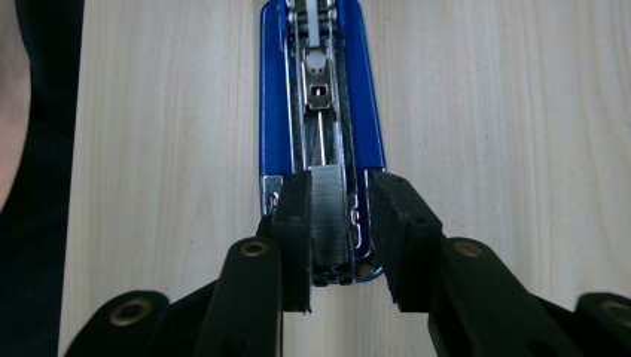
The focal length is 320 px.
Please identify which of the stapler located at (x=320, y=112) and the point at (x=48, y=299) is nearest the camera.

The stapler located at (x=320, y=112).

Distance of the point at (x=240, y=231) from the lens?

~15.3 centimeters.

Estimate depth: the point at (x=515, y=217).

~15.5 centimeters.

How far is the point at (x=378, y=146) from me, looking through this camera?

~14.4 centimeters.

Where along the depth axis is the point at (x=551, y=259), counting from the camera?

~15.3 centimeters.

